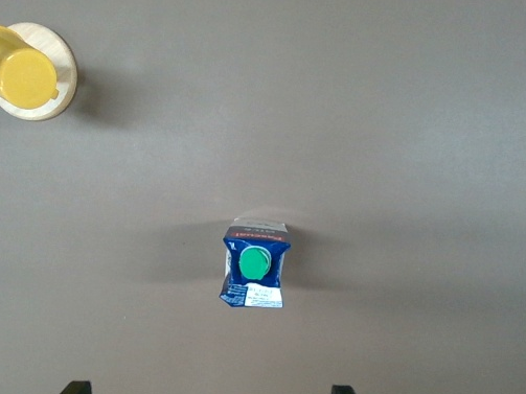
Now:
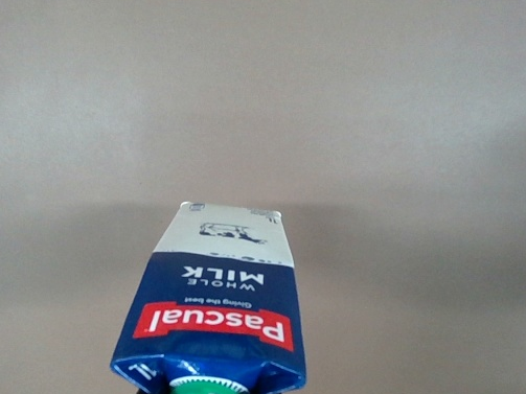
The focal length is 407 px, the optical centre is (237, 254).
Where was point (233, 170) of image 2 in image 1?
[391, 182]
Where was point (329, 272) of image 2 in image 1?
[468, 271]
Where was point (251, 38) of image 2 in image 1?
[415, 74]
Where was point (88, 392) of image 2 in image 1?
[246, 371]
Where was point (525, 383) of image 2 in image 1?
out of view
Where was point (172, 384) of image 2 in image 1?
moved
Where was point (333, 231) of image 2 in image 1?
[473, 236]
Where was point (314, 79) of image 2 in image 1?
[465, 108]
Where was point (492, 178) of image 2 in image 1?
out of view
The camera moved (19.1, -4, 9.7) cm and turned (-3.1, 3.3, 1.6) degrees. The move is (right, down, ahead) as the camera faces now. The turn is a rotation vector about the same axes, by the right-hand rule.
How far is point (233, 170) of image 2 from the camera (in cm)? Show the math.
In image 1: (391, 182)
Lens distortion: small
Without the rotation = (391, 182) rotated by (3.1, -3.3, -1.6) degrees = (364, 157)
Parallax in x = 364 - 233 = 131 px
Pixels from centre = 364 - 237 = 127 px
Depth = (focal length * move right - pixels from centre * move ahead) / parallax = (407 * 19.1 - 127 * 9.7) / 131 = (7773.7 - 1231.9) / 131 = 6541.8 / 131 = 49.9 cm
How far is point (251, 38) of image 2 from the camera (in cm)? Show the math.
In image 1: (415, 74)
Lens distortion: small
Without the rotation = (415, 74) rotated by (3.1, -3.3, -1.6) degrees = (387, 47)
Parallax in x = 387 - 251 = 136 px
Pixels from centre = 387 - 237 = 150 px
Depth = (focal length * move right - pixels from centre * move ahead) / parallax = (407 * 19.1 - 150 * 9.7) / 136 = (7773.7 - 1455) / 136 = 6318.7 / 136 = 46.5 cm
